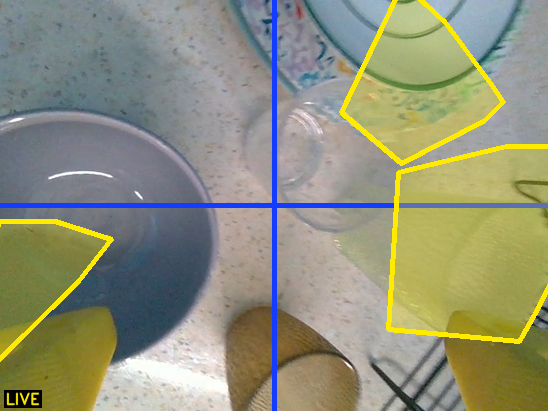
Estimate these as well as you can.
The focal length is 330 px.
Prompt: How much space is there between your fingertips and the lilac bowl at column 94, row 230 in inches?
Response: Roughly 5.9 inches.

